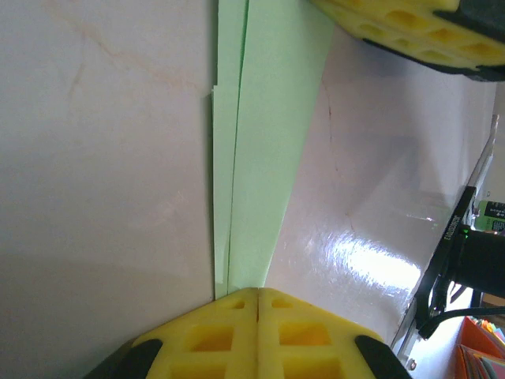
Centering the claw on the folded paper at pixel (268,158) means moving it 0.3cm right and 4.1cm up.
